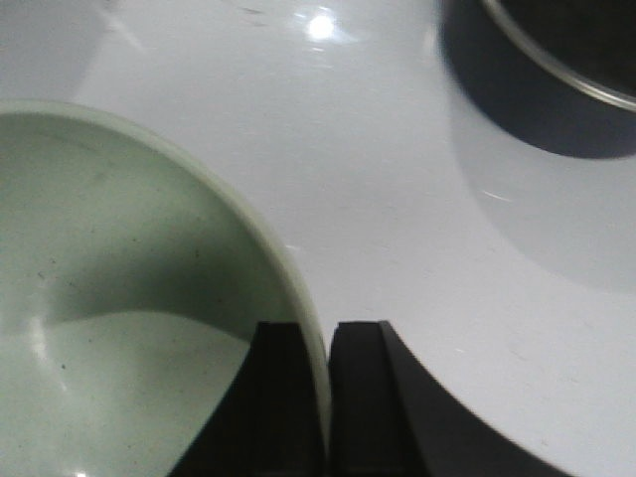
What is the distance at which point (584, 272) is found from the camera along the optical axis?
0.27m

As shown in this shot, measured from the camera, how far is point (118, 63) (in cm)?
30.6

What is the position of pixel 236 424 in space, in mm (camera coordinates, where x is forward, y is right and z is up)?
(81, -13, -33)

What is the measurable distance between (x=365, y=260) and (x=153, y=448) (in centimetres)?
15.9

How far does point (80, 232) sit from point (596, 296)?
260 mm

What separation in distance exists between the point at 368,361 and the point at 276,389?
0.02 m

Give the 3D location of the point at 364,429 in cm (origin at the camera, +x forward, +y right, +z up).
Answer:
(8.3, 0.8, -3.4)

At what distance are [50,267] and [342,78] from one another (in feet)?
0.66

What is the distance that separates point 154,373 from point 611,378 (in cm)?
24.0

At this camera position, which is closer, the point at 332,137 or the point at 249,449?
the point at 249,449

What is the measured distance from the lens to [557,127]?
24.1 cm

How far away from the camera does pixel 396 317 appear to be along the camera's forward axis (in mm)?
277

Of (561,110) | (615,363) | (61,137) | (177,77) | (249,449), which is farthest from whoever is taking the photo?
(177,77)

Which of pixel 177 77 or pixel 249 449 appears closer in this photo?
pixel 249 449

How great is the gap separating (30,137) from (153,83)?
182mm

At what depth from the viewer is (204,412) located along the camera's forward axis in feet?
0.51

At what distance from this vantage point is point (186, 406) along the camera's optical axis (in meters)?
0.16

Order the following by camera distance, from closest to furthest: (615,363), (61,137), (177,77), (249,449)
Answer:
(249,449)
(61,137)
(615,363)
(177,77)

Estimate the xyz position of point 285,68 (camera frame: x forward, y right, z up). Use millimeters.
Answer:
(299, -18, 97)

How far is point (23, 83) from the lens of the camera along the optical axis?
308mm

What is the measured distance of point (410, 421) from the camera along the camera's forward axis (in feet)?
0.26

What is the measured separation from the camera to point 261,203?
0.29 meters

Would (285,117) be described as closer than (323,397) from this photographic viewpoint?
No
